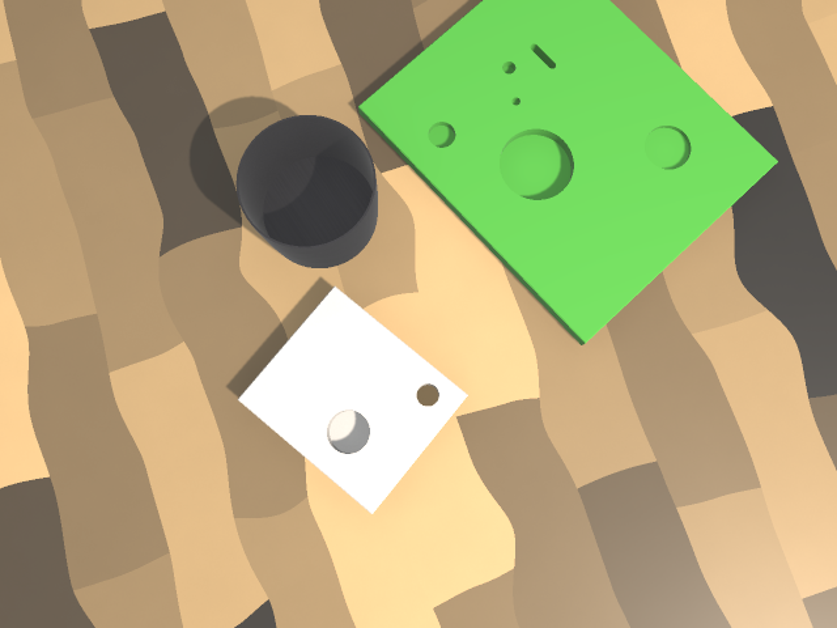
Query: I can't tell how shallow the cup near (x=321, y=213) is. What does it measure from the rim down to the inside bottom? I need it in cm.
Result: Roughly 4cm.
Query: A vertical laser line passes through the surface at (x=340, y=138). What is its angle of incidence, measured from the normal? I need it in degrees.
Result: Roughly 89 degrees.
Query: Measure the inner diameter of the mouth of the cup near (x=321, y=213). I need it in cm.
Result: Roughly 6cm.
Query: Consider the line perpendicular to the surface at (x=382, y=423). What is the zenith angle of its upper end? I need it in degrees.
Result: Roughly 0 degrees.
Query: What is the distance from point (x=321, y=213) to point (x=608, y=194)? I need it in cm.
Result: Roughly 15cm.
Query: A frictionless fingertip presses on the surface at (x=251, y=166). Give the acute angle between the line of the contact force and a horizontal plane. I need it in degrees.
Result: Roughly 1 degree.
